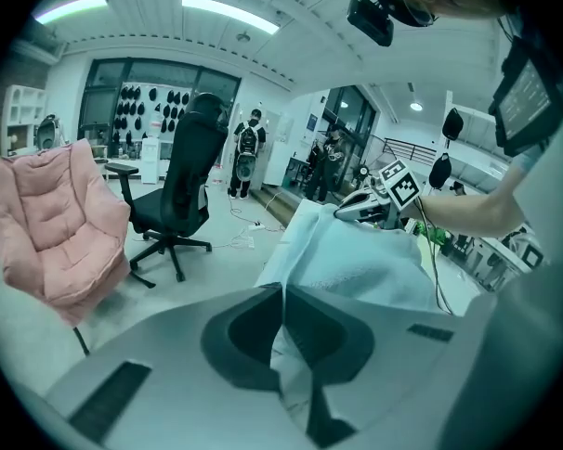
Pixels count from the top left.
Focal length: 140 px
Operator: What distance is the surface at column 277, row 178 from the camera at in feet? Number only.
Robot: 10.5
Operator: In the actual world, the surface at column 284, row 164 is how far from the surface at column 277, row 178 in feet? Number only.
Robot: 1.2
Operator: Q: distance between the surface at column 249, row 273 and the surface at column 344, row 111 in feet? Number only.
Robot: 19.6
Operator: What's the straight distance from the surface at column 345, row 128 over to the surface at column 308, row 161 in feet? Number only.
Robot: 7.9
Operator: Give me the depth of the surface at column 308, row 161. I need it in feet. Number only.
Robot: 12.7
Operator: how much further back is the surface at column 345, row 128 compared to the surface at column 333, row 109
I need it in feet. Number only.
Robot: 1.9
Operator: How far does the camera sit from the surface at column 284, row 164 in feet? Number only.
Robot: 10.3
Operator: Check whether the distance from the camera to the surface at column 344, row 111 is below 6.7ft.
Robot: no
